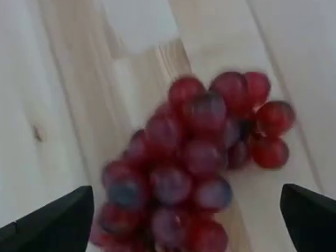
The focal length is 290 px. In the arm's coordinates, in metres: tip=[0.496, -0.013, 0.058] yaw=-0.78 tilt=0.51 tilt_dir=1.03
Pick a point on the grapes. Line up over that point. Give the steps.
Grapes: at (189, 194)
Going straight down, the gripper lands at: (188, 198)
Offset right in the image ≈ 0.001 m
Offset up in the image ≈ 0.002 m
Image right, in the arm's axes = (cos(yaw), sin(yaw)) = (cos(-0.78), sin(-0.78)) = (0.711, -0.703)
Image up, in the arm's axes = (-sin(yaw), cos(yaw)) = (0.703, 0.711)
Move = offset right × image right + offset up × image up = 0.001 × (0.711, -0.703) + 0.002 × (0.703, 0.711) = (0.002, 0.001) m
New position = tip + move = (0.496, -0.013) + (0.002, 0.001) = (0.498, -0.012) m
Length of the move = √(0.002² + 0.001²) = 0.002 m
Lined up already (within 0.02 m)? 0.002 < 0.02, so yes
